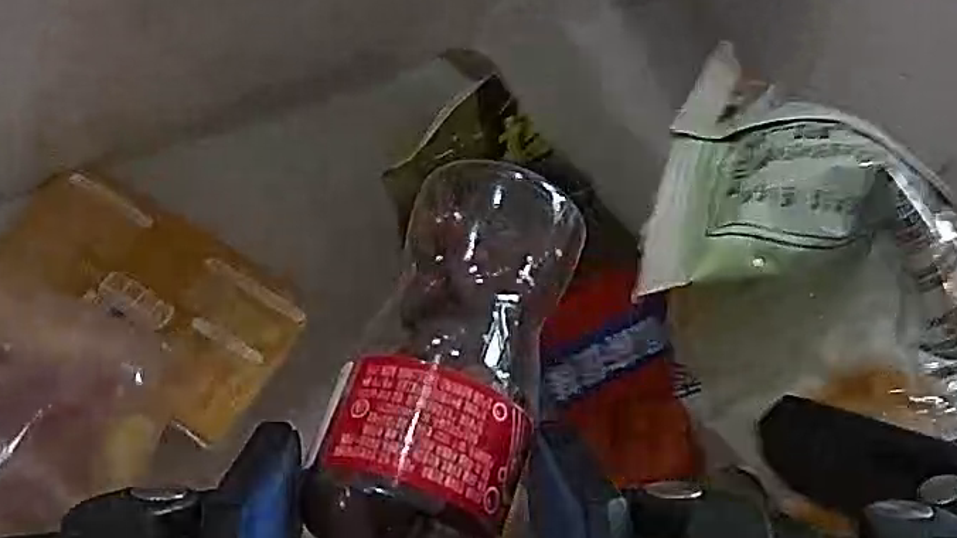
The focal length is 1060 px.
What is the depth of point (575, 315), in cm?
21.8
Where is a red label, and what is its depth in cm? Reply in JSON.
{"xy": [416, 425], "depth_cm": 13.7}
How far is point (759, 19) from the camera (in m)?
0.276
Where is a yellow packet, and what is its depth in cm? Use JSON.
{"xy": [102, 245], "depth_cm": 22.2}
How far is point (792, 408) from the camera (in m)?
0.168
